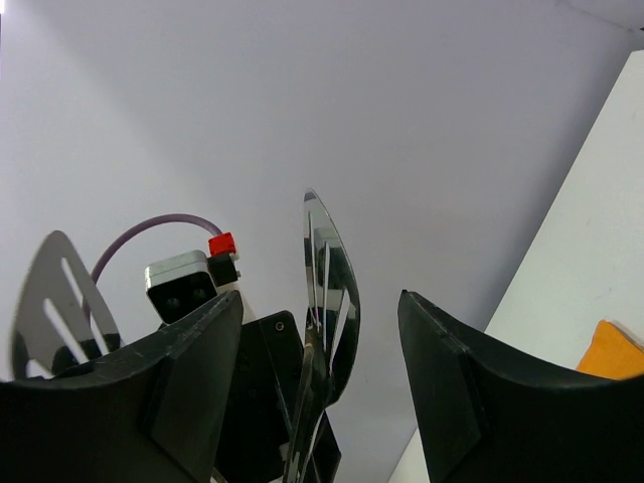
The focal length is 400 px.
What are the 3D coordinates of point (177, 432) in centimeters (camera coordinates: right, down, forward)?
(-3.0, 4.2, 8.5)

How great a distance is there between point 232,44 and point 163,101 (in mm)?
145

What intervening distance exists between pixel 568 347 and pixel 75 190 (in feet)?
2.658

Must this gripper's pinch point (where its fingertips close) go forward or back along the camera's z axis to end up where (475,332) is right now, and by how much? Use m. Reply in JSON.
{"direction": "back", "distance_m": 0.053}

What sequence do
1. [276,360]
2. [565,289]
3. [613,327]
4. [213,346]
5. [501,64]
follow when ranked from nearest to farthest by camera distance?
1. [213,346]
2. [276,360]
3. [613,327]
4. [565,289]
5. [501,64]

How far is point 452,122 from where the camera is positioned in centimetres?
63.7

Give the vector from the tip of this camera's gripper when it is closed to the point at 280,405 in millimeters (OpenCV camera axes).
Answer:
(-25, 86, 106)

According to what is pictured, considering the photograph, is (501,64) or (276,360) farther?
(501,64)

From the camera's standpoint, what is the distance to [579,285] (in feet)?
1.737

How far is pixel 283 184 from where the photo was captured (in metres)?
0.680

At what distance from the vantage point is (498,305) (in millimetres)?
736

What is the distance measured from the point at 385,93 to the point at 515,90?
20.3 centimetres

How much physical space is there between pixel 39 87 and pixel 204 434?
0.749m

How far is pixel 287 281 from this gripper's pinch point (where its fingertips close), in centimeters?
59.4

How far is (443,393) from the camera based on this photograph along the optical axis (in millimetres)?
93

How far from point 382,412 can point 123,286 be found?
0.581 metres

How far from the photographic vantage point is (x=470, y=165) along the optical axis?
65.7 centimetres

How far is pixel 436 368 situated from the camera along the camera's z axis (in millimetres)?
98

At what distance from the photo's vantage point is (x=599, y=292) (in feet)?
1.618

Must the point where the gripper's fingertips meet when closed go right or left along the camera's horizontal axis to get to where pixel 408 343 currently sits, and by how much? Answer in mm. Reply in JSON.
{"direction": "right", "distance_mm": 29}

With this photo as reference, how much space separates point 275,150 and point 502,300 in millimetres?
472

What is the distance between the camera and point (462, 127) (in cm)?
63.8

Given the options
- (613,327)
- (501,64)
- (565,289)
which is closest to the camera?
(613,327)

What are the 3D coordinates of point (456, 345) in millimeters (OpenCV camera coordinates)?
(30, 23, 87)

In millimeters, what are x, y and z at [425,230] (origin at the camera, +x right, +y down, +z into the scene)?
(187, -16, 697)

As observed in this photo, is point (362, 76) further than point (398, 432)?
No

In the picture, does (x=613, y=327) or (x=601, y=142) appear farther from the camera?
(x=601, y=142)
